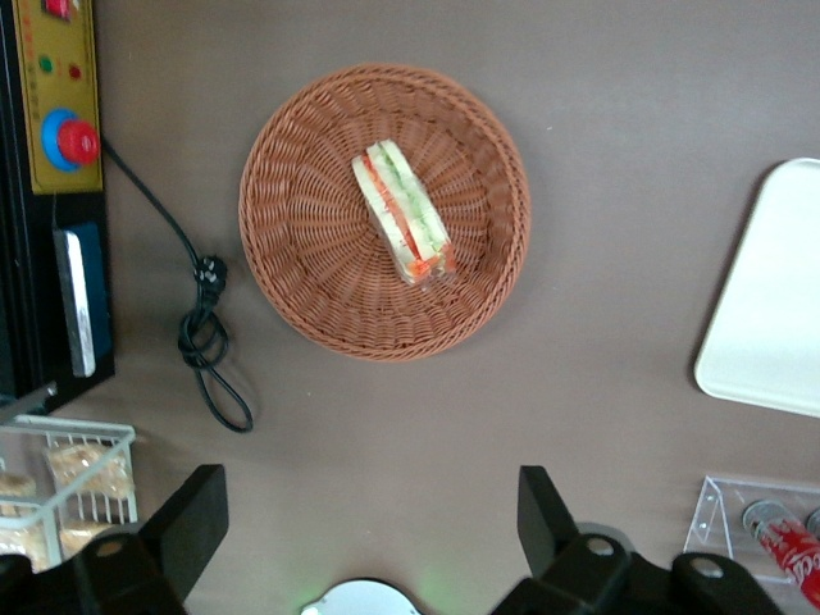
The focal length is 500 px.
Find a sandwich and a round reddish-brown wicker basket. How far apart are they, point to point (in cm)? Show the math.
Sandwich: at (402, 212), depth ~ 45.0 cm
Round reddish-brown wicker basket: at (308, 255), depth ~ 55.4 cm
Gap in the image plane ~ 11.1 cm
Depth gap = 55.4 - 45.0 = 10.4 cm
Distance = sqrt(gap in the image plane**2 + depth gap**2) = sqrt(11.1**2 + 10.4**2) = 15.2 cm
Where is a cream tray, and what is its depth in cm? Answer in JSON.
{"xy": [769, 308], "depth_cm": 53.7}
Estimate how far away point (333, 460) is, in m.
0.641
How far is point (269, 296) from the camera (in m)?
0.525
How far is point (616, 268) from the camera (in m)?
0.543
